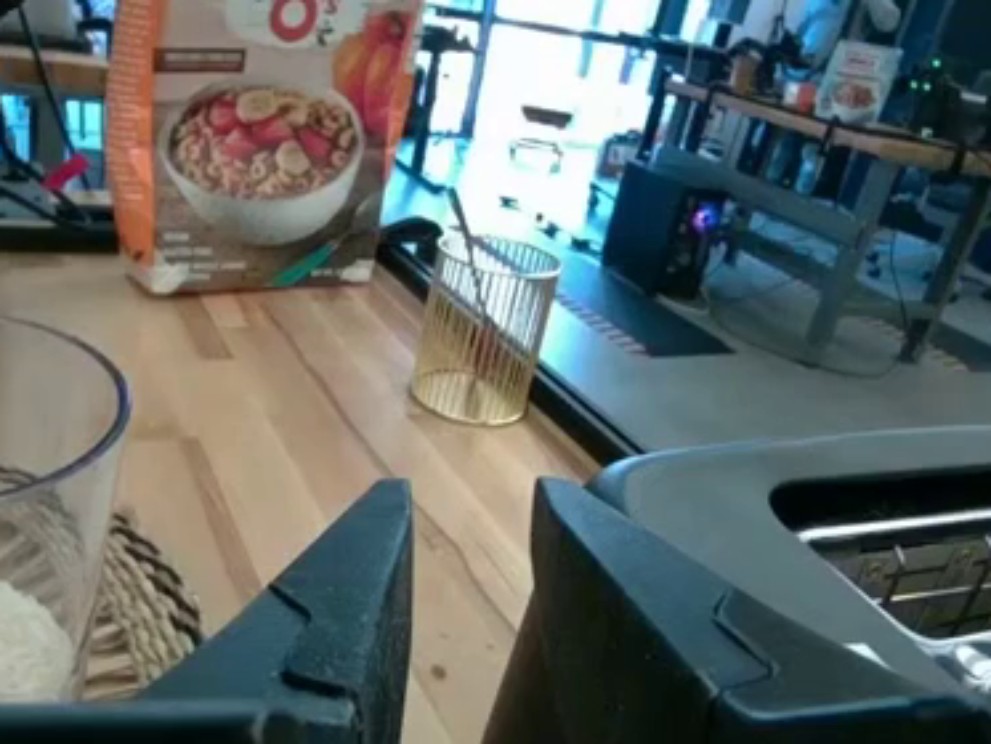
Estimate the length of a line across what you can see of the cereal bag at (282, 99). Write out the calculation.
Real size ≈ 22.5 cm
Edge pixels: (107, 99), (407, 99)
Apparent size = 407 - 107 = 300 px
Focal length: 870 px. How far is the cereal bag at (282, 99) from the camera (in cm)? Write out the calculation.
Distance = focal length * real size / apparent size = 870 * 22.5 / 300 = 65.2 cm
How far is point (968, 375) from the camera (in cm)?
329.5
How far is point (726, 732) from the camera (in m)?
0.061
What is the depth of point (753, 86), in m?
3.125
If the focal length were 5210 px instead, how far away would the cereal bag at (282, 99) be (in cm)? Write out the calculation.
Distance = focal length * real size / apparent size = 5210 * 22.5 / 300 = 390.8 cm
